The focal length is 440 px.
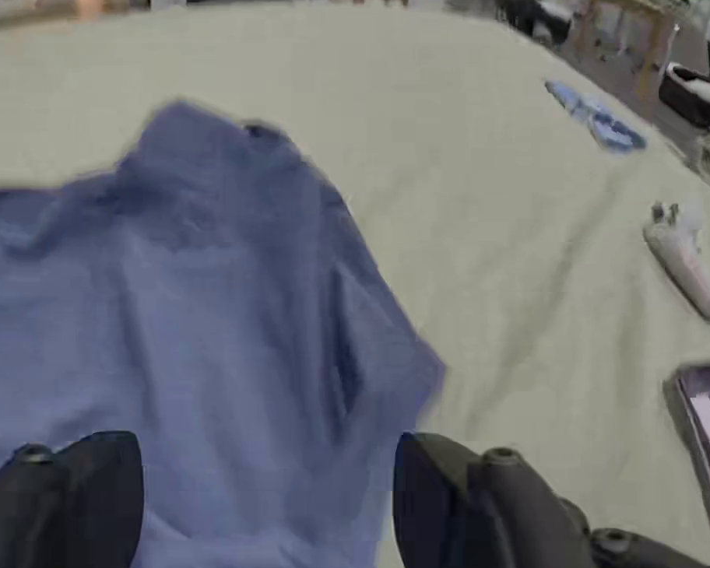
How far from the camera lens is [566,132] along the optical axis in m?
0.523

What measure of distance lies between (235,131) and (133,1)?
152.2 centimetres

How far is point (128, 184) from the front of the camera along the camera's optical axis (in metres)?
0.302

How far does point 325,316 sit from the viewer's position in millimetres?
264

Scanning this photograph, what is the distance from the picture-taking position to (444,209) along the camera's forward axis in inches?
14.18

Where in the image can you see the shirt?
(44, 313)

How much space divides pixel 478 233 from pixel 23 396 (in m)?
0.335

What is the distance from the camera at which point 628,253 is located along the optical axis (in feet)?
1.179

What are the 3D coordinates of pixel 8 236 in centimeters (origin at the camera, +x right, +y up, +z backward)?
(-25.9, 3.1, -26.2)

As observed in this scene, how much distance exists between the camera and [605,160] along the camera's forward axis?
49.1cm

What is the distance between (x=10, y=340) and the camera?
0.213 meters

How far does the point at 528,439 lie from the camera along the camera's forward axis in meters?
0.231

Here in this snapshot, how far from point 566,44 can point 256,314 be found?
4.557 m

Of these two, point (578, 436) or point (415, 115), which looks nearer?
point (578, 436)

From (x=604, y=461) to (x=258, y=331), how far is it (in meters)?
0.220

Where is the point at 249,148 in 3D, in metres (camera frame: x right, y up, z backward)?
(-0.083, 0.110, -0.338)

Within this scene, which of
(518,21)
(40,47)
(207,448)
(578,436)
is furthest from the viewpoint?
(518,21)
